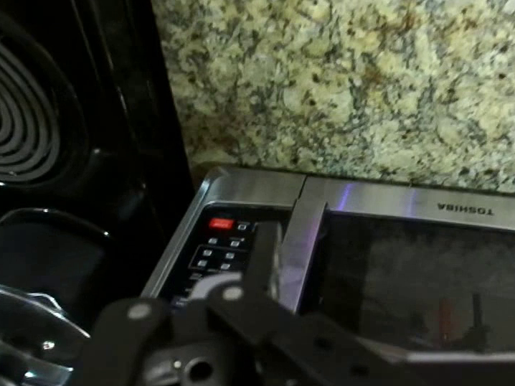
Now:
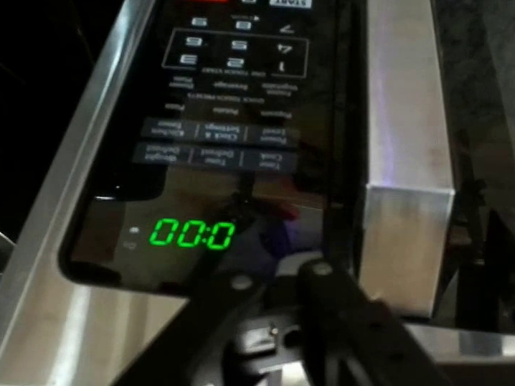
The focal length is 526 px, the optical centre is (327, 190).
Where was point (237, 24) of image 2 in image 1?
[231, 243]
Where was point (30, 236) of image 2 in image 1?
hidden
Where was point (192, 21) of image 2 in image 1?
[209, 240]
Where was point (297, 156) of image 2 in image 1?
hidden
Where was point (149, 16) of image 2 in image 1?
[187, 237]
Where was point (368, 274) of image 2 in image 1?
hidden
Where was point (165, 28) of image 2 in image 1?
[194, 244]
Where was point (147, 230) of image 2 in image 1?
hidden
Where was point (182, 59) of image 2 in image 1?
[199, 263]
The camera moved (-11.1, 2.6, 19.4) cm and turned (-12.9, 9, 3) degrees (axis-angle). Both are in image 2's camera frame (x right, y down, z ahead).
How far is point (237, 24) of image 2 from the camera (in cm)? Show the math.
In image 1: (231, 243)
Lens distortion: small
Corrected for the turn = (231, 243) rotated by (12.9, -9, -3) degrees = (142, 131)
Disparity in y = 131 - 24 = 107 px
Pixels from centre = 131 - 190 = -59 px
Depth = (focal length * move down - pixels from centre * move ahead) / disparity = (526 * 2.6 - (-59) * 19.4) / 107 = (1367.6 - (-1144.6)) / 107 = 2512.2 / 107 = 23.5 cm
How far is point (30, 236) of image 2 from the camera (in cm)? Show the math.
In image 1: hidden, so can't triangulate
Estimated depth ≈ 16.6 cm
